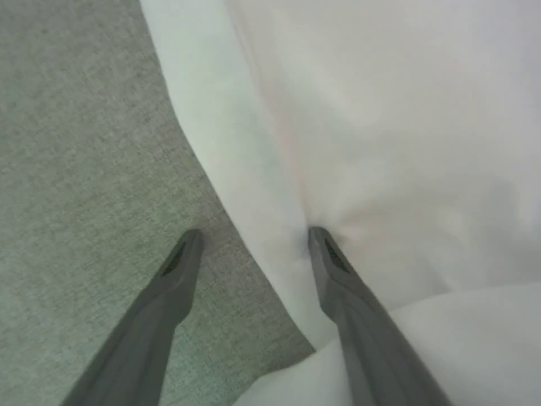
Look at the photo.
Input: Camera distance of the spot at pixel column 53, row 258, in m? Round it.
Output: 0.10 m
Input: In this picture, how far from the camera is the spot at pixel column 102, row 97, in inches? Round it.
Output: 4 in
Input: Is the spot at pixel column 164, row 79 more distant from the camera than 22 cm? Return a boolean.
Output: false
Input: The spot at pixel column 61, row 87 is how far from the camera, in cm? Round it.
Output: 10 cm
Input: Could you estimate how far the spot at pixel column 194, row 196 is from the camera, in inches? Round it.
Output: 4 in
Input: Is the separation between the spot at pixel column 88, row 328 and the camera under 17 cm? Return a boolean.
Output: true
